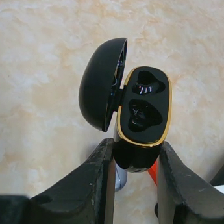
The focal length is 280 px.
Q: How far apart, point to point, are the point at 138,167 and the black charging case at 143,108? (Unit: inches)
A: 1 inch
Q: Tell me how far into the scene the point at 114,27 sits, measured from the camera. (Unit: inches)
A: 19 inches
Q: Which one's further back, the point at 199,185 or the point at 93,91?
A: the point at 93,91
Q: How far back from the lens is the black charging case at 143,108? (Unit: inches)
A: 5 inches
Q: Depth of the point at 138,167 from the viewer? (Unit: inches)
A: 5 inches
